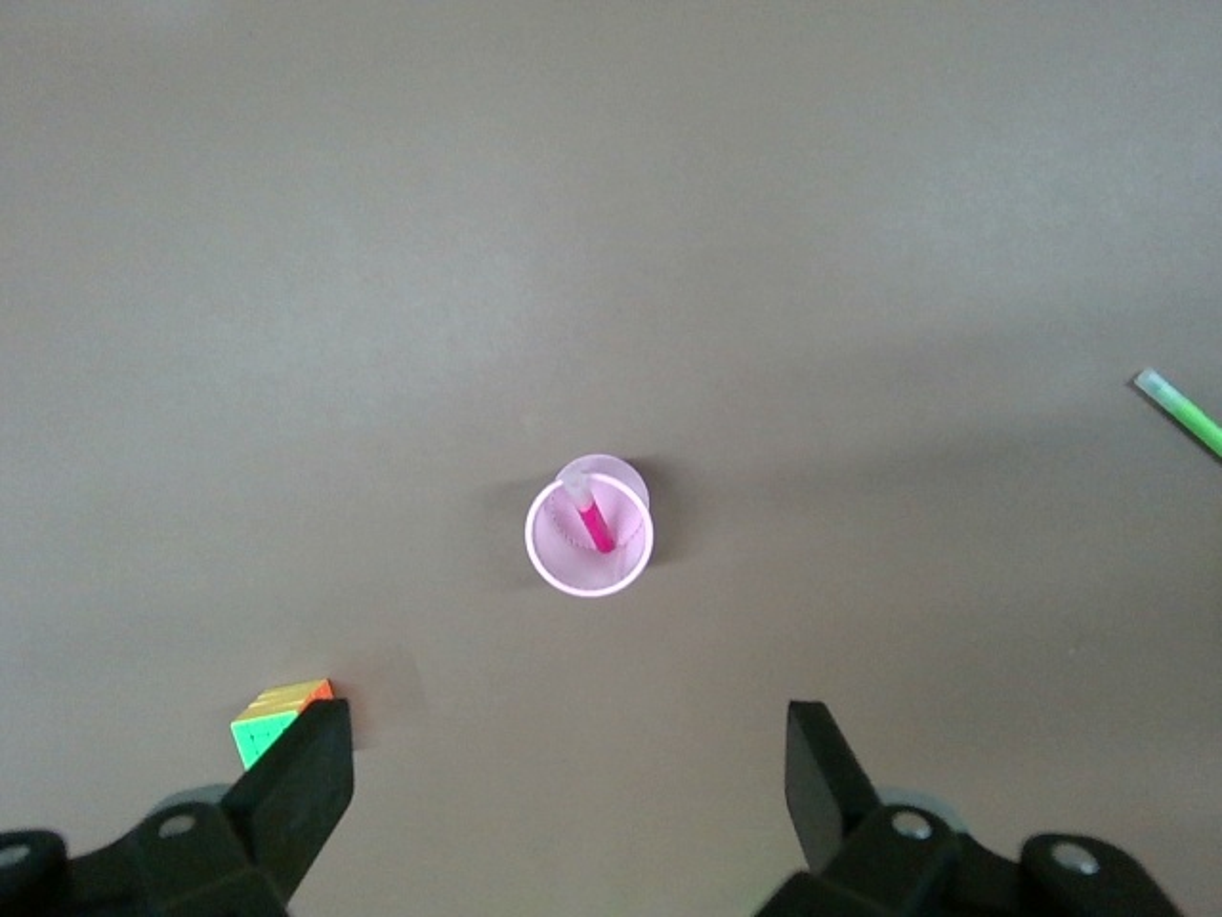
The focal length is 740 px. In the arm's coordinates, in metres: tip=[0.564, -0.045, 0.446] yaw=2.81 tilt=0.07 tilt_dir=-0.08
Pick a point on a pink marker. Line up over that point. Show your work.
Pink marker: pixel (575, 478)
Where the gripper would land: (639, 500)
Offset right in the image ≈ -0.044 m
Offset up in the image ≈ 0.017 m
Image right, in the arm's axes = (cos(yaw), sin(yaw)) = (cos(2.81), sin(2.81)) = (-0.946, 0.326)
Image up, in the arm's axes = (-sin(yaw), cos(yaw)) = (-0.326, -0.946)
Move = offset right × image right + offset up × image up = -0.044 × (-0.946, 0.326) + 0.017 × (-0.326, -0.946) = (0.036, -0.030) m
New position = tip + move = (0.564, -0.045) + (0.036, -0.030) = (0.600, -0.075) m
Distance to move = √(0.036² + (-0.030)²) = 0.047 m
Lined up already (within 0.02 m)? 0.047 ≥ 0.02, so no
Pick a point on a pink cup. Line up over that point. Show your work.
Pink cup: pixel (566, 558)
Where the gripper would land: (639, 500)
Offset right in the image ≈ -0.060 m
Offset up in the image ≈ -0.053 m
Image right, in the arm's axes = (cos(yaw), sin(yaw)) = (cos(2.81), sin(2.81)) = (-0.946, 0.326)
Image up, in the arm's axes = (-sin(yaw), cos(yaw)) = (-0.326, -0.946)
Move = offset right × image right + offset up × image up = -0.060 × (-0.946, 0.326) + (-0.053) × (-0.326, -0.946) = (0.074, 0.031) m
New position = tip + move = (0.564, -0.045) + (0.074, 0.031) = (0.638, -0.014) m
Distance to move = √(0.074² + 0.031²) = 0.080 m
Lined up already (within 0.02 m)? 0.080 ≥ 0.02, so no
